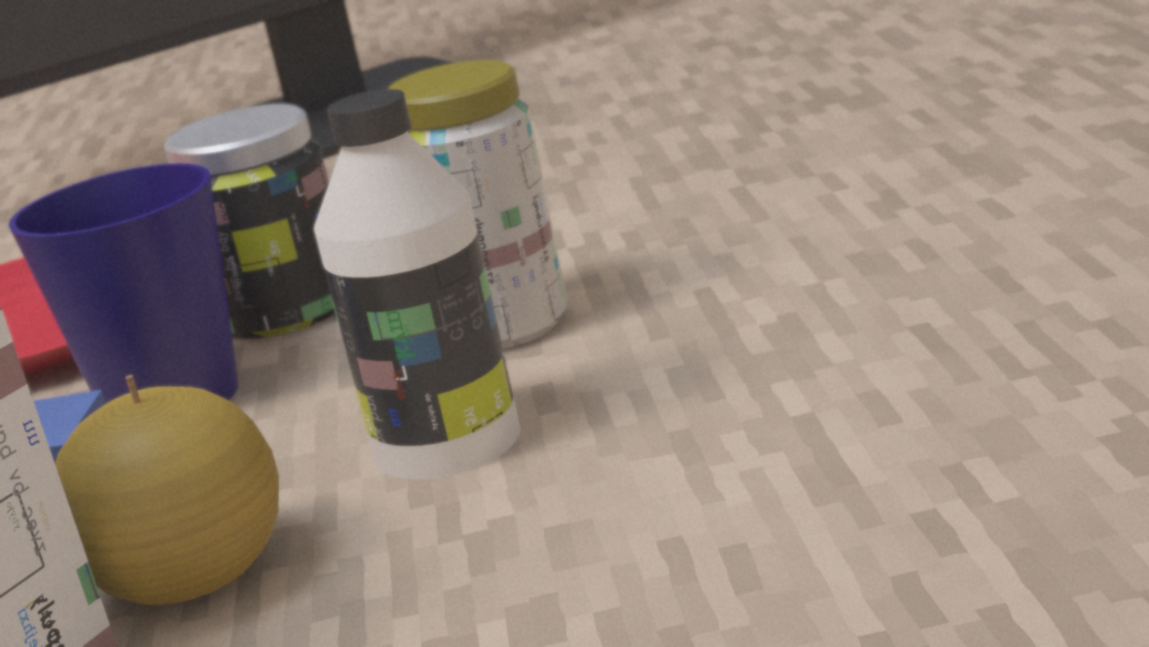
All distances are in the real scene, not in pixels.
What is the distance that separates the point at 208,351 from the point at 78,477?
186mm

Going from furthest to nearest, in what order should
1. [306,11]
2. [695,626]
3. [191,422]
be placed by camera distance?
[306,11], [191,422], [695,626]

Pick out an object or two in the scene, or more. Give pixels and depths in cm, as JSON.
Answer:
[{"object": "jar", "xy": [263, 214], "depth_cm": 81.7}]

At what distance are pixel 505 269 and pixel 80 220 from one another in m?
0.205

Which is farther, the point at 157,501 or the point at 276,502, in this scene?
the point at 276,502

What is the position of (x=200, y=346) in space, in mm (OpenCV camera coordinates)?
(-168, 11, 757)

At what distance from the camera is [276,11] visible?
1175 millimetres

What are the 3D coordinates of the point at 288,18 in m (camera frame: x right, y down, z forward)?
(-0.203, -0.216, 1.191)

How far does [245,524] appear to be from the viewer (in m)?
0.591

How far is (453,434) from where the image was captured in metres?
0.663

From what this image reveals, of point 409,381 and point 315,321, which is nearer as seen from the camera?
point 409,381

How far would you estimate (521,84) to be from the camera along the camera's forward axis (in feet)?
4.013

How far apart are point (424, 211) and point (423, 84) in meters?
0.135

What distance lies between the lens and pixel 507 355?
0.769m

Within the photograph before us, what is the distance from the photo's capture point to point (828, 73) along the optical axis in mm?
1100

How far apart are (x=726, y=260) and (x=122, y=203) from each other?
292mm

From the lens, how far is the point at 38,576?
1.808 ft

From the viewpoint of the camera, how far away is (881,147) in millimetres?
943
